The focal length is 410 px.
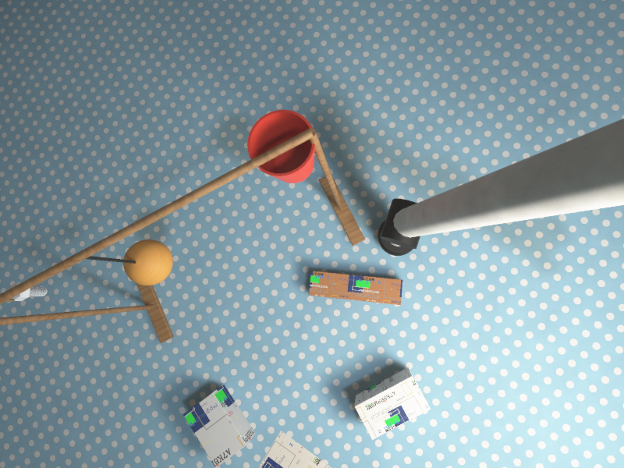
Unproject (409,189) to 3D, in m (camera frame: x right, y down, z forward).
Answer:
(0.205, -0.094, 0.853)

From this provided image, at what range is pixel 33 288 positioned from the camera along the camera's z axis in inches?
19.72

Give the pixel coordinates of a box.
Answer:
(219, 426)

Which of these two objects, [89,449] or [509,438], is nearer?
[509,438]

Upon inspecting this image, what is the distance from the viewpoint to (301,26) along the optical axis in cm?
93.6

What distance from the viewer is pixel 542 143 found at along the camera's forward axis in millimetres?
826

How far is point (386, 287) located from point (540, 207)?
52.9cm

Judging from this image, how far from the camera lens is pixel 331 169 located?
0.883 metres

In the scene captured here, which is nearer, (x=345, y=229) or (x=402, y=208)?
(x=402, y=208)

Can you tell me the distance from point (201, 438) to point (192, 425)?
0.031 metres

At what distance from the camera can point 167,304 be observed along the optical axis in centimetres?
89.9

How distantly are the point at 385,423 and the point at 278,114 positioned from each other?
0.573m

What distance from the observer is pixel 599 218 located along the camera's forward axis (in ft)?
2.602

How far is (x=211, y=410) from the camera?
31.19 inches

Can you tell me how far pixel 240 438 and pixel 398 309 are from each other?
0.398m

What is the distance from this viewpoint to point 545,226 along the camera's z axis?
2.642 ft

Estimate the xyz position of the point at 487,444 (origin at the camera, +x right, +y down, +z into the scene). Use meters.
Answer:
(0.335, 0.400, 0.772)

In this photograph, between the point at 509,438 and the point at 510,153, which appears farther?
the point at 510,153

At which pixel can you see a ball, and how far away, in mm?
[148, 262], 556 mm
